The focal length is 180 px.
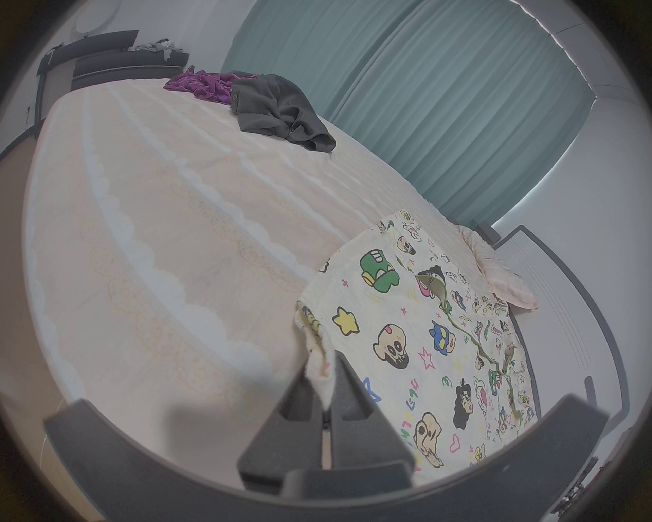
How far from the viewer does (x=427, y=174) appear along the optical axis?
1268 mm

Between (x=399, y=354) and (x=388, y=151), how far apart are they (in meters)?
1.58

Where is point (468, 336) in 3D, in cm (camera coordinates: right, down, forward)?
(22.4, 11.8, 21.4)

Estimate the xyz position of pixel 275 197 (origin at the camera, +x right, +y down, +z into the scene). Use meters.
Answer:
(-0.052, -0.066, 0.176)

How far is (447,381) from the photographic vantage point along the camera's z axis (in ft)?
0.44

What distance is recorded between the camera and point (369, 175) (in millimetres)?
497

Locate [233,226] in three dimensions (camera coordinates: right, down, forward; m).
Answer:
(-0.071, -0.027, 0.125)

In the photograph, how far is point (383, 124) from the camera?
1.16 m

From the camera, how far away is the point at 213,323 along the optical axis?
0.261ft

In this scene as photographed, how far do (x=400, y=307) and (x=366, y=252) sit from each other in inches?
2.71

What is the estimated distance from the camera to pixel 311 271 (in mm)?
140

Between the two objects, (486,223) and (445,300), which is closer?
(445,300)

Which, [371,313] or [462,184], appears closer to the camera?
[371,313]

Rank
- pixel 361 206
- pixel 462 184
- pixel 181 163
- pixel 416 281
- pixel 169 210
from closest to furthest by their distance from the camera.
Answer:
1. pixel 169 210
2. pixel 181 163
3. pixel 416 281
4. pixel 361 206
5. pixel 462 184

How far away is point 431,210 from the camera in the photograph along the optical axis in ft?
2.80

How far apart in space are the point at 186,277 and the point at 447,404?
23.2 cm

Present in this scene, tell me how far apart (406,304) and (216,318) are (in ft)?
0.55

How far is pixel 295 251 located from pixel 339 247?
0.172ft

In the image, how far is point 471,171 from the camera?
3.621 ft

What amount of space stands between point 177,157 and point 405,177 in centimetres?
159.8

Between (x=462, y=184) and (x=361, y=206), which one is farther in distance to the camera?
(x=462, y=184)

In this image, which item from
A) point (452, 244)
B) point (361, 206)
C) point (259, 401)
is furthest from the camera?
point (452, 244)

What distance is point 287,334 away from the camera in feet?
0.32
